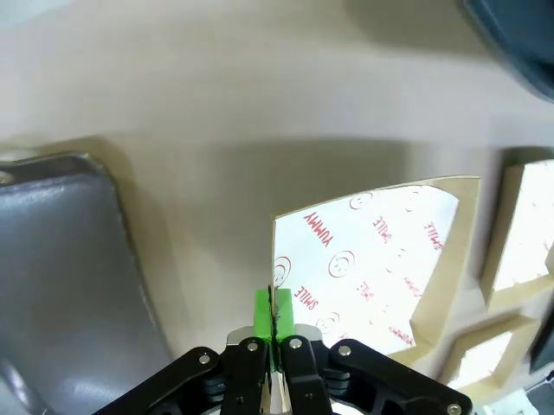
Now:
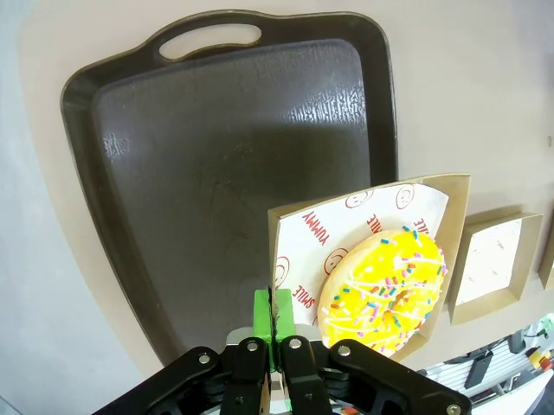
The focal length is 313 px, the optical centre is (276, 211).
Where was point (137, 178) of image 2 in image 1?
out of view
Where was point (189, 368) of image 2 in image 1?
on the gripper
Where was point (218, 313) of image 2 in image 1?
[58, 394]
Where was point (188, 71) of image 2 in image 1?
out of view
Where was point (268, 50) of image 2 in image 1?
[29, 186]
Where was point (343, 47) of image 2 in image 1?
[94, 182]
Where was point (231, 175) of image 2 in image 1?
[28, 297]
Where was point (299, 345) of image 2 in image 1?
on the gripper
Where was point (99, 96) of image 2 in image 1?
out of view
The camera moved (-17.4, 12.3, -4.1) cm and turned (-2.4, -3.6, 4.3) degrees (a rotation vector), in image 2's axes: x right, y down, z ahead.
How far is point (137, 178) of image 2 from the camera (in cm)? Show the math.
In image 1: out of view, so can't triangulate
Estimated depth ≈ 27.9 cm
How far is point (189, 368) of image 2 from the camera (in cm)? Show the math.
In image 1: it moves with the camera, so can't triangulate
Estimated depth ≈ 8.7 cm
